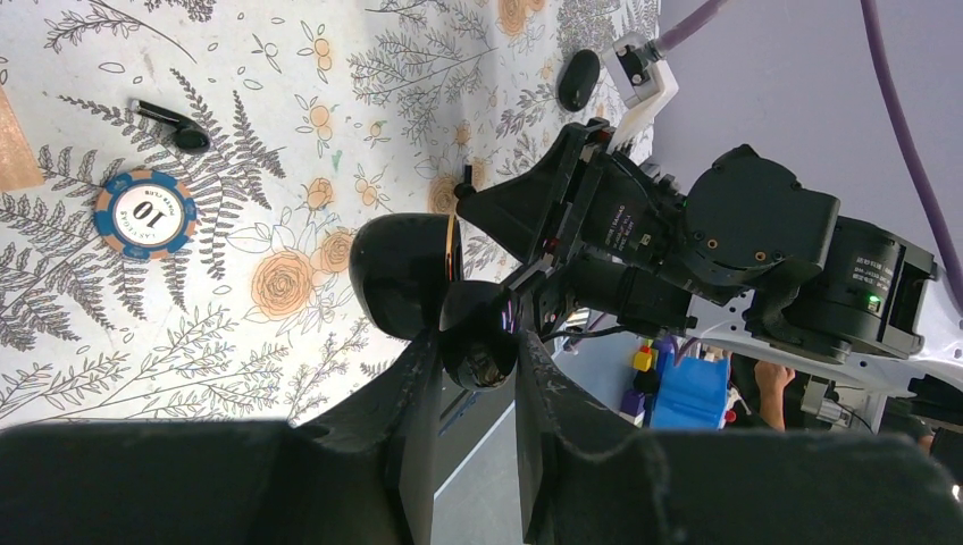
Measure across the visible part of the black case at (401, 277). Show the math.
Physical size ≈ 2.9 cm
Opposite edges: (350, 277), (460, 277)
Size in the image = 460 − 350 = 110 px
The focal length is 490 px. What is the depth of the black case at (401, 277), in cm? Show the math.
Depth = focal length × physical size ÷ size in the image = 490 × 2.9 ÷ 110 = 12.9 cm
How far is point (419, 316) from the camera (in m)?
0.131
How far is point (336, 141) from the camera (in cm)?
29.1
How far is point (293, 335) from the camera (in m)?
0.296
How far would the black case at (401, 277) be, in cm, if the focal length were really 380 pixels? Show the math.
Depth = focal length × physical size ÷ size in the image = 380 × 2.9 ÷ 110 = 10.0 cm
